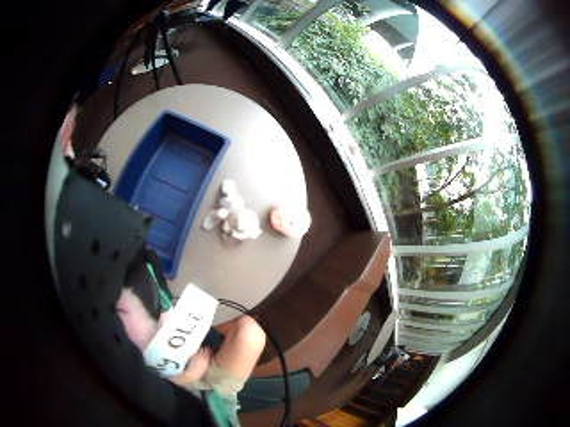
Prompt: I need the depth offset of the surface at (341, 105) relative to the surface at (173, 257), please.
Response: Estimated 85.4 centimeters.

Prompt: The surface at (168, 173) and the surface at (285, 136): how much farther off is the second one?
Response: I'd say 25.7 centimeters.

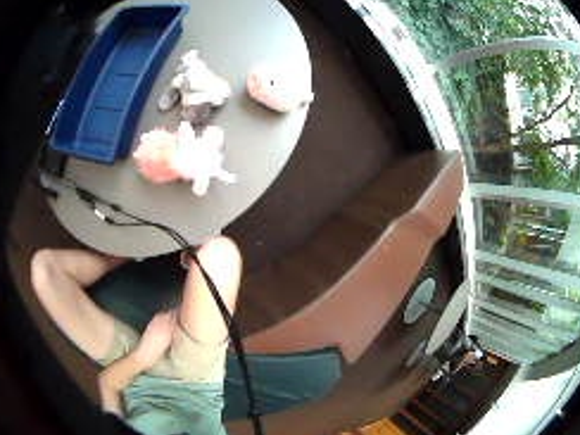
Prompt: I need the depth offset of the surface at (391, 129) relative to the surface at (286, 348), please.
Response: Estimated 45.4 centimeters.

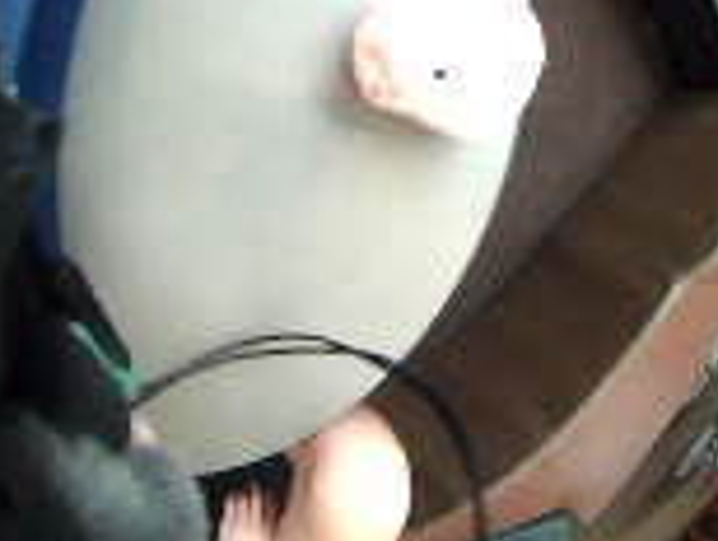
Prompt: I need the depth offset of the surface at (240, 207) relative to the surface at (431, 25), please.
Response: Estimated 11.8 centimeters.

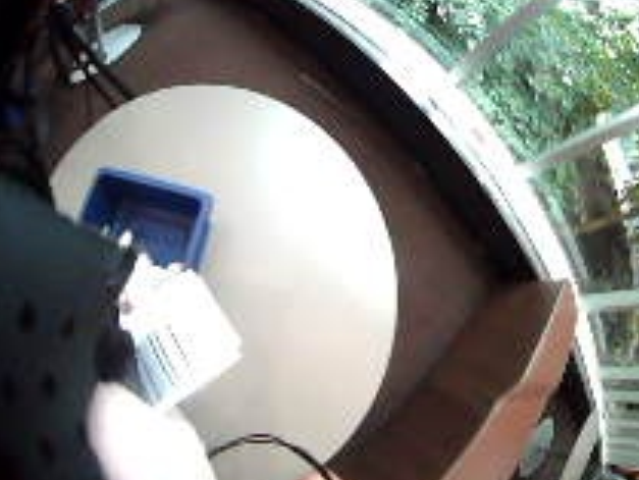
Prompt: I need the depth offset of the surface at (472, 362) relative to the surface at (304, 181), please.
Response: Estimated 27.1 centimeters.

